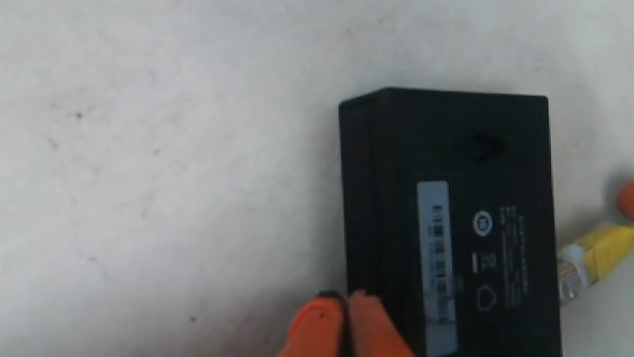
Q: How much should the hand move in the plane perpendicular to the gripper's axis to point right at the black network box located at x=474, y=169?
A: right by 30 millimetres, up by 31 millimetres
Q: What's the depth of the black network box located at x=474, y=169 in this frame?
A: 128 millimetres
